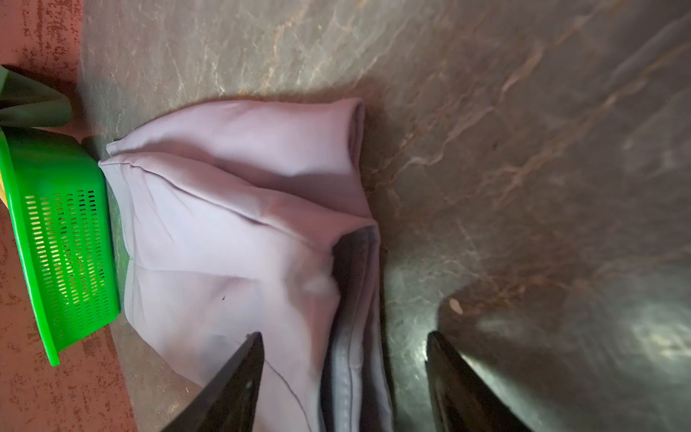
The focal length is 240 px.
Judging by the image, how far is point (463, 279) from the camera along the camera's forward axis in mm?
92

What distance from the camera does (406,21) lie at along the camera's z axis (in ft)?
0.294

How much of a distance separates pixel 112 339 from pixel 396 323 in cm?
85.7

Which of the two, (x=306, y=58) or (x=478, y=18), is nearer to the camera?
(x=478, y=18)

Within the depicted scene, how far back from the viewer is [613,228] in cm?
6.7

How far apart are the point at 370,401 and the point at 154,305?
0.258 m

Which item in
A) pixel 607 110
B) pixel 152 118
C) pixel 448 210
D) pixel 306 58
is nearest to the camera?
pixel 607 110

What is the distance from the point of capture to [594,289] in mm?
71

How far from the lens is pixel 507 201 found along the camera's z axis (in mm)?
80

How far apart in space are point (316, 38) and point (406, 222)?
9.0 cm

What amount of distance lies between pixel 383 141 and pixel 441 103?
25 millimetres

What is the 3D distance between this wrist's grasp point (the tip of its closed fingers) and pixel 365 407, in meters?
0.048

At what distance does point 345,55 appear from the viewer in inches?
4.20

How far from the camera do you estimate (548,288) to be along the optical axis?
0.253 feet

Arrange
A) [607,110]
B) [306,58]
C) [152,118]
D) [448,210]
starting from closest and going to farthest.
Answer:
1. [607,110]
2. [448,210]
3. [306,58]
4. [152,118]

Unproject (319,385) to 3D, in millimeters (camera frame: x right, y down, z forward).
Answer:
(-10, 74, 110)

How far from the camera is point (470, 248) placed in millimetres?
89

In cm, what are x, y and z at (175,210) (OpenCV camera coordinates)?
(-11.6, -0.1, 16.9)

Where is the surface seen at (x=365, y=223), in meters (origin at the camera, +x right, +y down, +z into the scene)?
(0.010, 0.005, 0.103)

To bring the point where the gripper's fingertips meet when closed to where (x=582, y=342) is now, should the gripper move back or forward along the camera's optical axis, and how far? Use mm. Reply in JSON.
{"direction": "back", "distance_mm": 21}

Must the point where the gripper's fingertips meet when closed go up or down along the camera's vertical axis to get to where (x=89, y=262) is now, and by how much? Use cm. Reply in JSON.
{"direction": "down", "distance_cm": 3.1}

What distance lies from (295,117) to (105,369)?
860 mm

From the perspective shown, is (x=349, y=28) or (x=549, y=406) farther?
(x=349, y=28)

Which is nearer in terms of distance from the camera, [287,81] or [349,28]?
[349,28]

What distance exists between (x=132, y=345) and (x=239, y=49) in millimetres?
581

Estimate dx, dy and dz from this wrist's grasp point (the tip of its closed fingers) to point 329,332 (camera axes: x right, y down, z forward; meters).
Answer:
(-0.006, 0.000, 0.013)

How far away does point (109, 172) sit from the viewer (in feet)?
0.993
